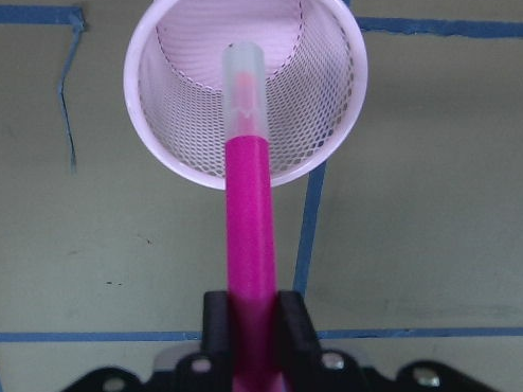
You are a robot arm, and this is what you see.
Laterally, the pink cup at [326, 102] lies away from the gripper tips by 3.5 centimeters to the right.
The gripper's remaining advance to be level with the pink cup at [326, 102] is 5.9 centimeters.
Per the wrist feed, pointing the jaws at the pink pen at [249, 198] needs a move up.
